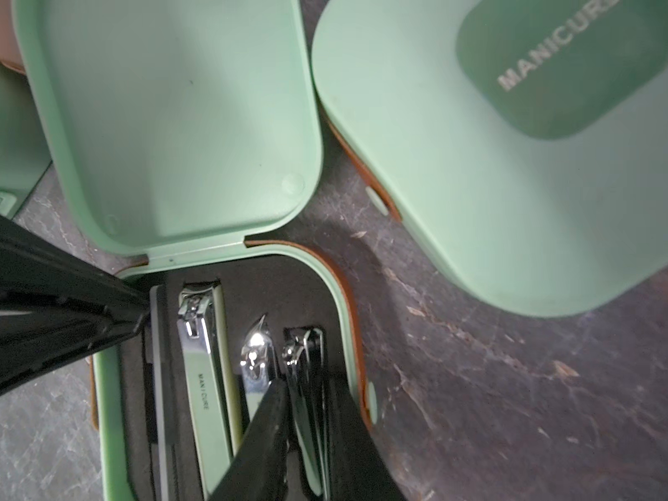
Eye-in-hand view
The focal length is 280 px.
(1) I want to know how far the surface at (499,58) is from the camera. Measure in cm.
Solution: 8
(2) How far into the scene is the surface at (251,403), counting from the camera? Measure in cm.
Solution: 11
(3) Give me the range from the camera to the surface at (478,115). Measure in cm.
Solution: 8
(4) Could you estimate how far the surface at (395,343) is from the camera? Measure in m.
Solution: 0.11
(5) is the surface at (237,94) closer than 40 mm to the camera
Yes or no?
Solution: no
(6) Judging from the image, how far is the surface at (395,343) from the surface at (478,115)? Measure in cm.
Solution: 7
